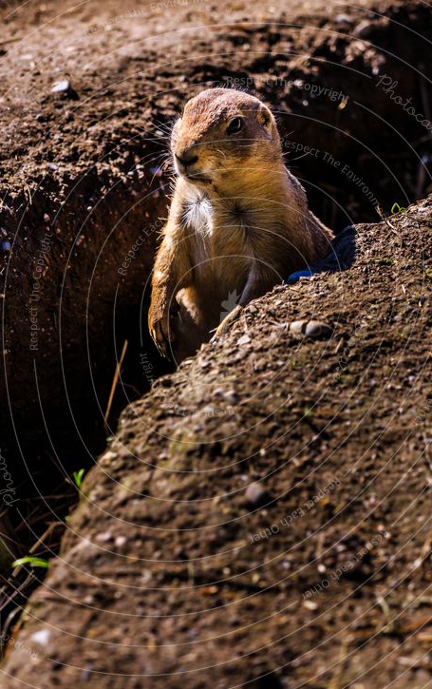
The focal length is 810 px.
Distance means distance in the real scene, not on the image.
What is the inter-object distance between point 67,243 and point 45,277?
27 centimetres

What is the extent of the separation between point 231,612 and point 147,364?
9.03 ft

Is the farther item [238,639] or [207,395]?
[207,395]

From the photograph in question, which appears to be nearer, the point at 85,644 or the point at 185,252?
the point at 85,644

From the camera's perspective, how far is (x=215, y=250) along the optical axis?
481 centimetres

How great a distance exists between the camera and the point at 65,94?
5.68m

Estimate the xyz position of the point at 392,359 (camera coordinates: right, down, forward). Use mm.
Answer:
(805, 69, 3676)

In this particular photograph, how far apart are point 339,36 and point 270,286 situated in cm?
281

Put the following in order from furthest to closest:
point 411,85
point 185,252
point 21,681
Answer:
point 411,85 → point 185,252 → point 21,681

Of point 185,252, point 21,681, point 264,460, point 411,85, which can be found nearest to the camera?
point 21,681

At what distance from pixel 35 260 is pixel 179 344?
1.01 meters

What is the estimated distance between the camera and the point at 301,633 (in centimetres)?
279

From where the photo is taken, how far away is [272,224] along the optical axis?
4767 mm

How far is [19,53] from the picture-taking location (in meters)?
6.19

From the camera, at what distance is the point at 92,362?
17.5ft

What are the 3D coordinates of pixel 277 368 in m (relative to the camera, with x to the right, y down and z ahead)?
(0.28, 0.11, 3.67)

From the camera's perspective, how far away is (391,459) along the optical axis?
3.30 m

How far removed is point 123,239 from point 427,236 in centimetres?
199

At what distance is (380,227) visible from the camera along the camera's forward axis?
459 cm

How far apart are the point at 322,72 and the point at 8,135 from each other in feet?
8.26

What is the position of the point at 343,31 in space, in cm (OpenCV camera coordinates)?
(102, -250, 645)

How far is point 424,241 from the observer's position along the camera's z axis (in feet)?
14.3

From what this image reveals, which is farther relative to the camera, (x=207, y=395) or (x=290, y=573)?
(x=207, y=395)
